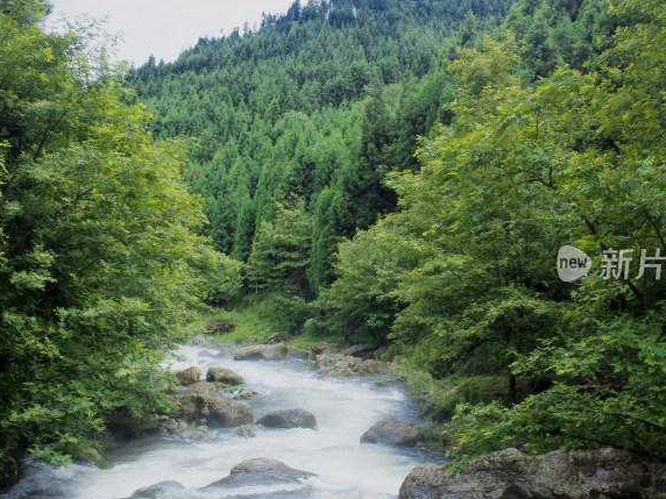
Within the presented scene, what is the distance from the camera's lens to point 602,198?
231 inches

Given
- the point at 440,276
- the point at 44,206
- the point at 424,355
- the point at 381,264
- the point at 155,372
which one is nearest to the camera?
the point at 44,206

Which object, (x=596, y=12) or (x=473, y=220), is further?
(x=596, y=12)

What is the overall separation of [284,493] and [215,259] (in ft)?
25.4

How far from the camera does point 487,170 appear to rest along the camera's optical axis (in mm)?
10755

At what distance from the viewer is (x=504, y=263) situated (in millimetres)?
11795

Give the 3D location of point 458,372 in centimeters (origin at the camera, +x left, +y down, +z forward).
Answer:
(-379, 373, 1534)

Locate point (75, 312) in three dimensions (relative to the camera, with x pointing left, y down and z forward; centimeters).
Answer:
(404, 99, 819)

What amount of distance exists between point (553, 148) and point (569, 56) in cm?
2958

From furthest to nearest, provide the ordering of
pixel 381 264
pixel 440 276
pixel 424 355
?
pixel 381 264, pixel 424 355, pixel 440 276

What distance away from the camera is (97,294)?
360 inches

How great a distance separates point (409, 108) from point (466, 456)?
3920 centimetres

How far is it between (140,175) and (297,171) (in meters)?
47.9

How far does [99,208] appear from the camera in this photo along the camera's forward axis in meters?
9.09

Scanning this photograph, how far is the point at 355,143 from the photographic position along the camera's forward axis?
44946 millimetres

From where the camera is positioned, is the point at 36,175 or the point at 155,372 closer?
the point at 36,175

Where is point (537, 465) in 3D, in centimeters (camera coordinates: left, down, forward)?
(-368, 390, 906)

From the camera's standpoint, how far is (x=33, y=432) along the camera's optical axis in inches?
377

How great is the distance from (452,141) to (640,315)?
6105 millimetres

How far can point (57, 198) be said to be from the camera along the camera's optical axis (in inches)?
364

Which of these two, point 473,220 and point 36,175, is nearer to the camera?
point 36,175

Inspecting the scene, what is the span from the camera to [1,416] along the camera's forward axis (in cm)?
872

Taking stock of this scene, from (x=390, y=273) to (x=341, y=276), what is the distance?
37.5ft
